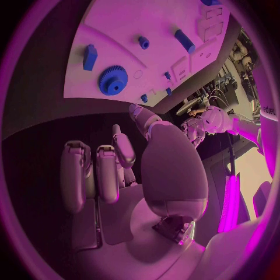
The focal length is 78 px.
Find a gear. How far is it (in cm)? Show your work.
Pixel: (114, 80)
Endpoints: (112, 66), (112, 95)
Span in the image = 95 - 66 = 29 px
Real span ~ 4.9 cm
Depth = focal length * real span / span in the image = 78 * 4.9 / 29 = 13.2 cm
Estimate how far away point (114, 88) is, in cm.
14.5
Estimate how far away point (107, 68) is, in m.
0.114
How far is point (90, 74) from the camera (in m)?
0.104
